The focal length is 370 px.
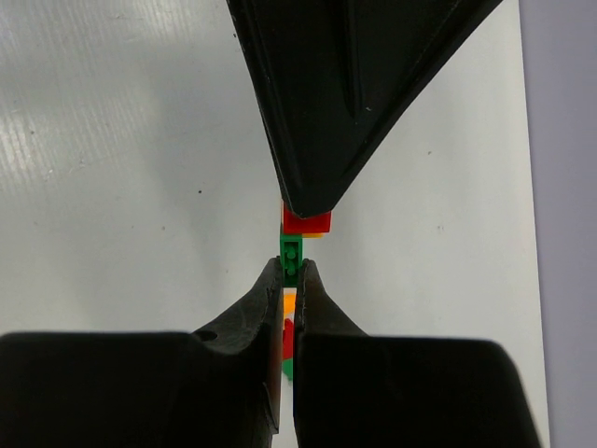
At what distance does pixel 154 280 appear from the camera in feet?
0.980

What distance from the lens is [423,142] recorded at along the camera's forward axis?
14.77 inches

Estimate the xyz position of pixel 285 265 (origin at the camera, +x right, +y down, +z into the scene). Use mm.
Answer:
(-7, 16, 134)

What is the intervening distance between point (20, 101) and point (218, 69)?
140 millimetres

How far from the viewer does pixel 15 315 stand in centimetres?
26.6

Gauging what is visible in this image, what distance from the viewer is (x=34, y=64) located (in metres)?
0.251

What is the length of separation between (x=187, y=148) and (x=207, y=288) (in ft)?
0.390

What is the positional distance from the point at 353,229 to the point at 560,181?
256 mm

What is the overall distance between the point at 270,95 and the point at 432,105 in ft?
1.085

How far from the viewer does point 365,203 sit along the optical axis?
36.0cm

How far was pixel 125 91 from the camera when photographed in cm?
27.3

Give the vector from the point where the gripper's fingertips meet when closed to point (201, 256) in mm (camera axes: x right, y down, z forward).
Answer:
(-83, 11, 160)

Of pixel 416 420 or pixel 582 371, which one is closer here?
pixel 416 420

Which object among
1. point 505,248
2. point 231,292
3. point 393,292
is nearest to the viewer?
point 231,292

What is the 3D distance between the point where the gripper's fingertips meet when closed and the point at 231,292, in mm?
189

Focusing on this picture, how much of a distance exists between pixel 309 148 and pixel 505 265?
0.426 metres

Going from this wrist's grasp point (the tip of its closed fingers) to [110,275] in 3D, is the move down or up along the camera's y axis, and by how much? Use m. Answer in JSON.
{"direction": "down", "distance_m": 0.024}

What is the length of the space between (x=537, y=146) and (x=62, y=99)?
0.478 meters

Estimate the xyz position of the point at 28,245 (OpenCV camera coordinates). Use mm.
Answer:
(-202, 18, 264)

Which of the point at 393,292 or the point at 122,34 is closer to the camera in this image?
the point at 122,34

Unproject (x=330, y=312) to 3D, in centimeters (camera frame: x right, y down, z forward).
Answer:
(0.6, 2.2, 9.1)

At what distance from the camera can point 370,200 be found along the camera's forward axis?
36.2 cm

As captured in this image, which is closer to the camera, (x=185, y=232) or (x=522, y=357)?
(x=185, y=232)

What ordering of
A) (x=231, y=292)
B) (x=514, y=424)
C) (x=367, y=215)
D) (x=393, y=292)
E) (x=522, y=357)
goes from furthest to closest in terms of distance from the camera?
(x=522, y=357), (x=393, y=292), (x=367, y=215), (x=231, y=292), (x=514, y=424)

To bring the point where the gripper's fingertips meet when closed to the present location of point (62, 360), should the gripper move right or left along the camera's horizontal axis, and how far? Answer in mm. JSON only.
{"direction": "left", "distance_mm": 17}

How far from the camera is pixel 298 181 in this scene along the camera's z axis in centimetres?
10.4

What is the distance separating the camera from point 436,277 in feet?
1.329
